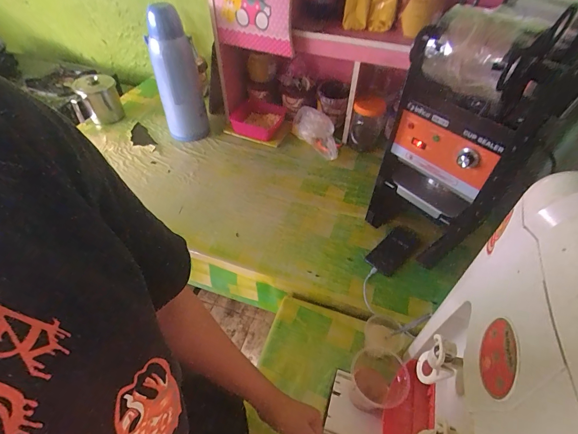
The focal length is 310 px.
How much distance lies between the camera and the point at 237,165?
101.3cm

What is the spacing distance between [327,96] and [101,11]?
1.076 metres

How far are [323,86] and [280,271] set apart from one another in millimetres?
652

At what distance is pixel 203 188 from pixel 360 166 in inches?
19.57

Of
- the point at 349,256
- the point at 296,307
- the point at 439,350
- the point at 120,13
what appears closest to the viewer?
the point at 439,350

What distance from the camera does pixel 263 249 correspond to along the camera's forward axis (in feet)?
2.587

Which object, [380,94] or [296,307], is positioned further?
[380,94]

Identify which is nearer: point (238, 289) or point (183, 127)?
point (238, 289)

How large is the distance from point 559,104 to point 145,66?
1517mm

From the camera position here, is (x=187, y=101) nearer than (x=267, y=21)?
No

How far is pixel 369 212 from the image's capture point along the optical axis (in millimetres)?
823

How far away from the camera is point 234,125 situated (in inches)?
43.50

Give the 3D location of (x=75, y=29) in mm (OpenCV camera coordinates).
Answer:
(-977, -858, 1429)

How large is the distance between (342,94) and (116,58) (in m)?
1.148

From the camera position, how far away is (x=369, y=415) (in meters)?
0.558

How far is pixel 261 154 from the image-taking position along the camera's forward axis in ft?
3.462

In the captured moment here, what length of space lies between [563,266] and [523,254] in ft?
0.170

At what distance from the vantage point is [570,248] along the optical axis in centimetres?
22.6

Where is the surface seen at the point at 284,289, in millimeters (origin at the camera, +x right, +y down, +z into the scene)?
(-9, 168, 723)

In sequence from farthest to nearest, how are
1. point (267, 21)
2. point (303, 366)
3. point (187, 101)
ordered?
point (187, 101)
point (267, 21)
point (303, 366)

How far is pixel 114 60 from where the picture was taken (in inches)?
58.33

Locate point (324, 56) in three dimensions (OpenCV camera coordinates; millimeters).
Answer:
(104, -475, 925)

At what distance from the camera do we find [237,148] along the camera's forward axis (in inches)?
42.59
